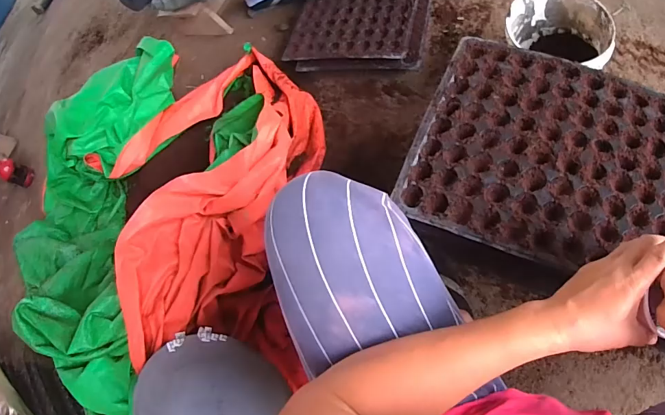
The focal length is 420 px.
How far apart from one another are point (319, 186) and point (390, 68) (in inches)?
23.02

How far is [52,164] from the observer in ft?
4.149

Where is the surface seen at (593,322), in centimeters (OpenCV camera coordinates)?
(21.7, 9.9, 29.9)

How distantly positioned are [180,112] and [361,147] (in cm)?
57.1

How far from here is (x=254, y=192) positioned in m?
0.788

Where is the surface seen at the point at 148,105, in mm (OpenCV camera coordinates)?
(-594, -313, 1214)

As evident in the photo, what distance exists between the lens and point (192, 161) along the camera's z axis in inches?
44.75

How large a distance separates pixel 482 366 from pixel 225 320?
24.22 inches

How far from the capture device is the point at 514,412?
1.183ft

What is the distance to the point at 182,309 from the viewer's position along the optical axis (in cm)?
72.2

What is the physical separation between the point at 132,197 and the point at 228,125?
49.3 centimetres

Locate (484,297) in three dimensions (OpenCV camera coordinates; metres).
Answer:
(0.283, 0.171, 0.747)

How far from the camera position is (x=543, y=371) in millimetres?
654

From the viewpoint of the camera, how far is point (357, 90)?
3.202ft

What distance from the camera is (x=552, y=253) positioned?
0.437 metres

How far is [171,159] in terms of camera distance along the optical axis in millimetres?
1154
